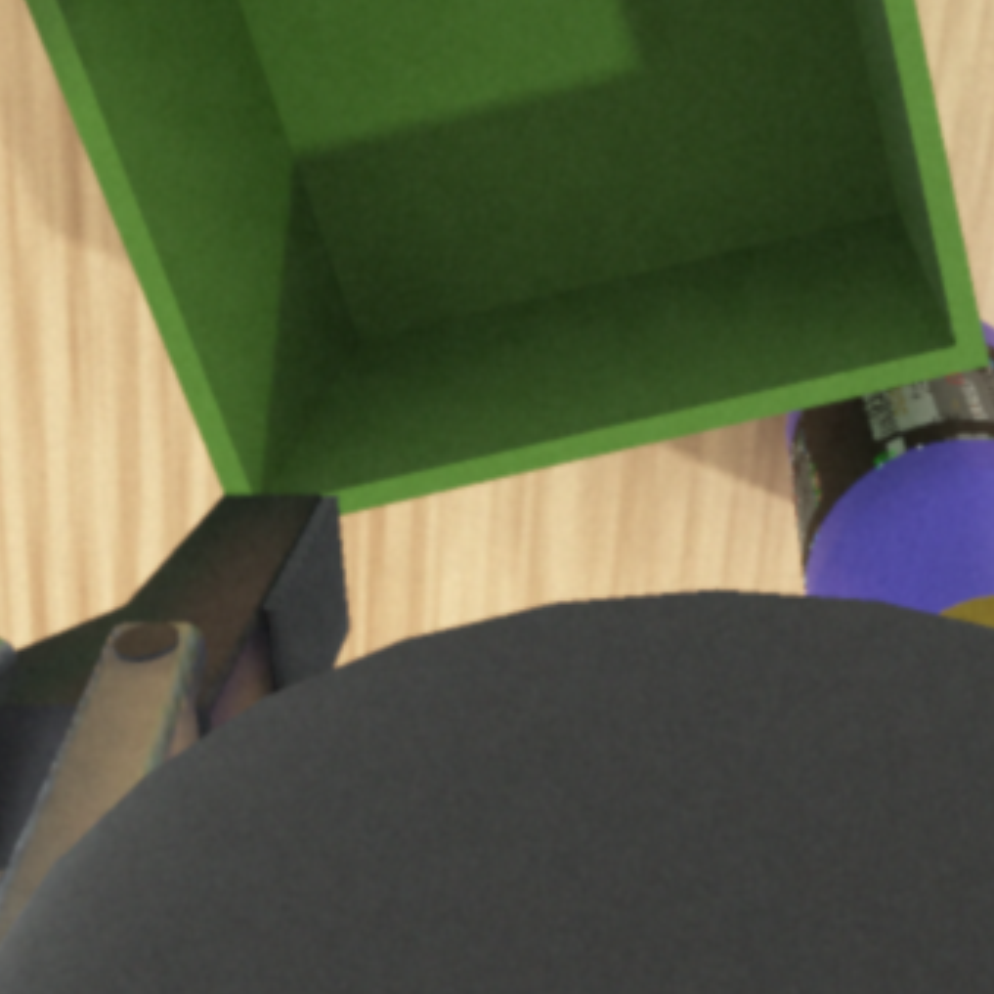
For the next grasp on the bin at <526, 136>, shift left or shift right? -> Left
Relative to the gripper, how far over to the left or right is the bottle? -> 3.4 cm to the right
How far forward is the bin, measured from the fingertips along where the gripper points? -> 14.3 cm
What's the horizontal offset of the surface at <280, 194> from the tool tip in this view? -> 7.5 cm to the left
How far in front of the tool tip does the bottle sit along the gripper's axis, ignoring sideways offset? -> 7.2 cm
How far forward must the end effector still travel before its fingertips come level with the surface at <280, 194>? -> 12.9 cm
